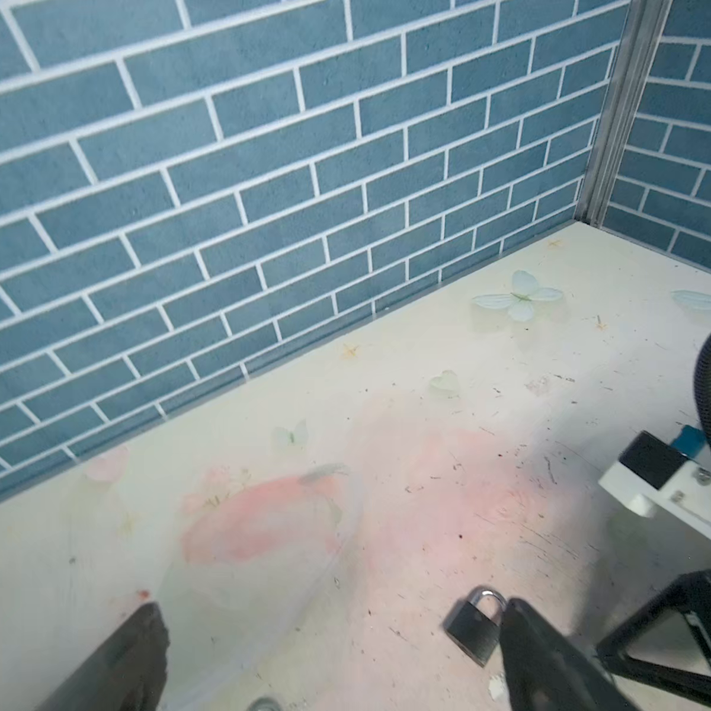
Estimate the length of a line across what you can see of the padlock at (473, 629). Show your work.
True span ≈ 5.5 cm
Edge pixels: (460, 649), (499, 592)
Span in pixels = √((499 - 460)² + (649 - 592)²) = 69 px
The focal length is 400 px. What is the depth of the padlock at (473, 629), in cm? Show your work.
Distance = focal length × true span / span in pixels = 400 × 5.5 / 69 = 31.9 cm
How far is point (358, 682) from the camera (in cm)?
30.4
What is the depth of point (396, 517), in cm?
38.4
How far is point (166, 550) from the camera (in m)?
0.405
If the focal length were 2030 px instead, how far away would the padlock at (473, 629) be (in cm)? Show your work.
Distance = focal length × true span / span in pixels = 2030 × 5.5 / 69 = 161.8 cm
